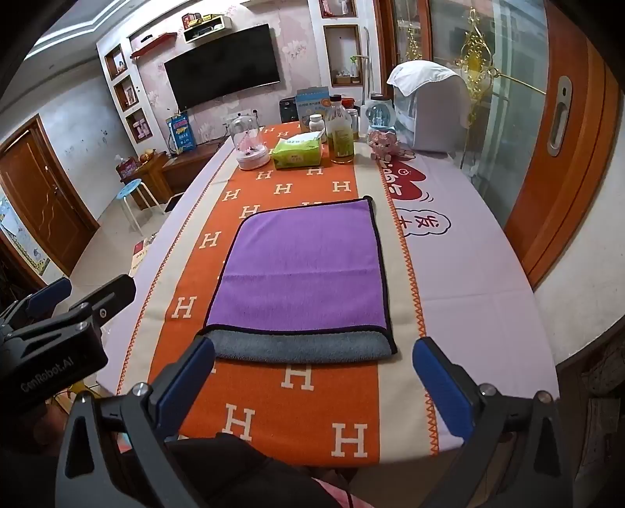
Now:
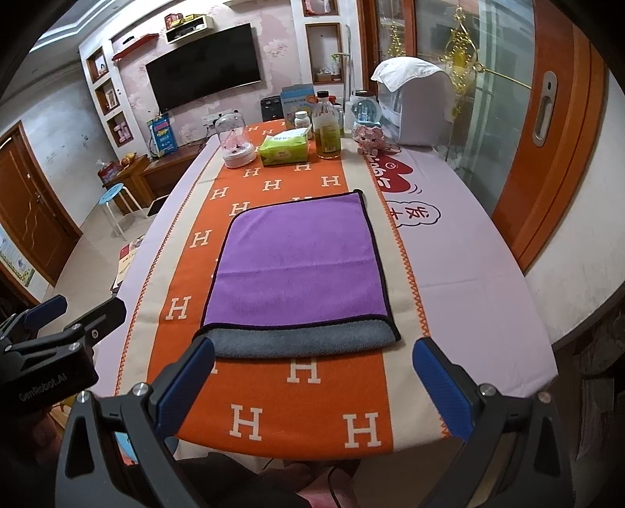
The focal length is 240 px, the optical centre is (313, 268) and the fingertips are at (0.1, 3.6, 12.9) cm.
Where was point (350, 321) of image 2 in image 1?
[348, 330]
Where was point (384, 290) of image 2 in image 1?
[385, 302]
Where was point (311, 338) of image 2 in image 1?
[308, 345]
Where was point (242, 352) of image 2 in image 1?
[240, 354]
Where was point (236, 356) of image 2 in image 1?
[235, 358]
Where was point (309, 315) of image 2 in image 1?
[309, 322]
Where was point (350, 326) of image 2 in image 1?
[347, 336]
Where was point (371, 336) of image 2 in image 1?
[367, 347]
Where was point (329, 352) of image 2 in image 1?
[324, 361]
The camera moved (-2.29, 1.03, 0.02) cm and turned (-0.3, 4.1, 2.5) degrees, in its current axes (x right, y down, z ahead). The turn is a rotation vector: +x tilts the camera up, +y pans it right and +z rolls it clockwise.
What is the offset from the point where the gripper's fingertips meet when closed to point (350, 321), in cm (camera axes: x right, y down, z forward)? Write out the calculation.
Same point in image 1: (348, 330)
Lens distortion: small
Corrected for the turn = (348, 330) rotated by (0.3, -4.1, -2.5) degrees = (333, 327)
Shift in x = 333 - 350 = -17 px
Pixels from centre = 333 - 313 = 20 px
Depth = (focal length * move right - pixels from centre * move ahead) / shift = (240 * (-2.29) - 20 * 0.02) / (-17) = (-549.6 - 0.4) / (-17) = -550 / (-17) = 32.4 cm
Right of the camera ~ 5.1 cm
Down from the camera ~ 7.3 cm
From the fingertips = (right, down, depth) - fingertips = (5.1, 7.3, 32.4) - (0.1, 3.6, 12.9) = (5.0, 3.7, 19.5) cm
Between the fingers? no
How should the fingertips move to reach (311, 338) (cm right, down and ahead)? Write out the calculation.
Same point in image 1: (308, 345)
Lens distortion: small
Corrected for the turn = (308, 345) rotated by (0.3, -4.1, -2.5) degrees = (294, 344)
Shift in x = 294 - 311 = -17 px
Pixels from centre = 294 - 313 = -19 px
Depth = (focal length * move right - pixels from centre * move ahead) / shift = (240 * (-2.29) - (-19) * 0.02) / (-17) = (-549.6 - (-0.38)) / (-17) = -549.22 / (-17) = 32.3 cm
Right of the camera ~ -0.3 cm
Down from the camera ~ 9.7 cm
From the fingertips = (right, down, depth) - fingertips = (-0.3, 9.7, 32.3) - (0.1, 3.6, 12.9) = (-0.4, 6.1, 19.4) cm
Between the fingers? no
